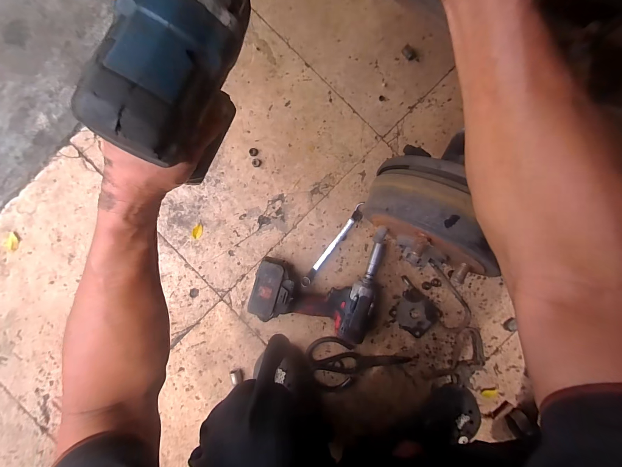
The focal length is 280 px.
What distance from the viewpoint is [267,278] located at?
1.798ft

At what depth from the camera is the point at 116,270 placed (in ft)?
0.742

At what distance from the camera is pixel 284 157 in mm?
622

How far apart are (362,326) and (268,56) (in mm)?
609

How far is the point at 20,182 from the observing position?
0.657 m

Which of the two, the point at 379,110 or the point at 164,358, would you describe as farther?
the point at 379,110

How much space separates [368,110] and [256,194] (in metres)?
0.306

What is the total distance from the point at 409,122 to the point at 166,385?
2.563 ft

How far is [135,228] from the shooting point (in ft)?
0.738

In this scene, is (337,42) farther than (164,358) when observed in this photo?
Yes

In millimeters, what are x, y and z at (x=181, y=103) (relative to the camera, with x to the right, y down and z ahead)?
(-66, -66, 144)

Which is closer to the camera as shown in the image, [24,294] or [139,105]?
[139,105]

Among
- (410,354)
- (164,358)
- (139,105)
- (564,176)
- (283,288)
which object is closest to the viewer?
(139,105)

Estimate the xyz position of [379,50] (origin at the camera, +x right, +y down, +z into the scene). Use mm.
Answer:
(150, -398, 618)

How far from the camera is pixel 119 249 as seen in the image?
22.4cm

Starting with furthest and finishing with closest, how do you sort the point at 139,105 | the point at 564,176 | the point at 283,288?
the point at 283,288, the point at 564,176, the point at 139,105

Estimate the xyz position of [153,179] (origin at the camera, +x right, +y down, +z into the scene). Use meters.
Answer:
(-0.115, -0.039, 0.207)

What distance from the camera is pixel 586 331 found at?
6.15 inches

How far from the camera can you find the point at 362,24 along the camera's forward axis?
2.031ft

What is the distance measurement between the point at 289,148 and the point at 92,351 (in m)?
0.501

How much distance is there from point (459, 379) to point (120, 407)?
61.2 cm

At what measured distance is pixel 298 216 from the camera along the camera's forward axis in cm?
62.3
